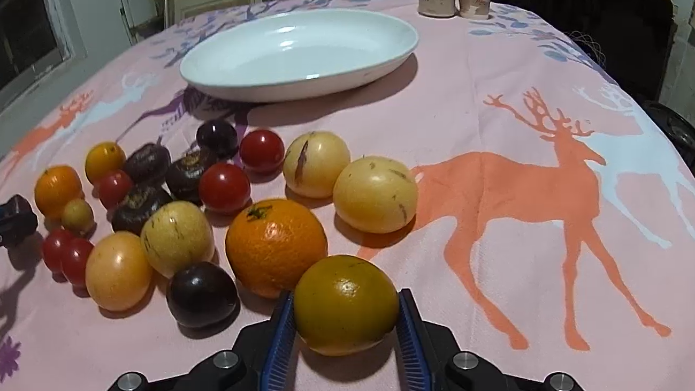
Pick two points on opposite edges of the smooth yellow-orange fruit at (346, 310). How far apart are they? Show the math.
True size ≈ 3.5 cm
Opposite edges: (337, 255), (353, 353)
Apparent size = √((353 - 337)² + (353 - 255)²) = 99 px
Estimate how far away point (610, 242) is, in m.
0.150
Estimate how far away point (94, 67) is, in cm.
107.6
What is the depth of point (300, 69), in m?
0.315
